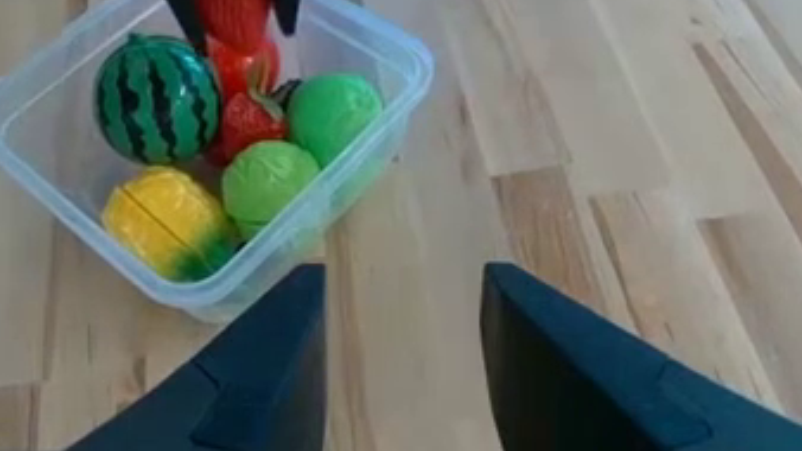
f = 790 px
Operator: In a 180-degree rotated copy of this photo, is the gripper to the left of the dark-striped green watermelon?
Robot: Yes.
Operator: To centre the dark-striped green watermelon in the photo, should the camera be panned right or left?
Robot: Left.
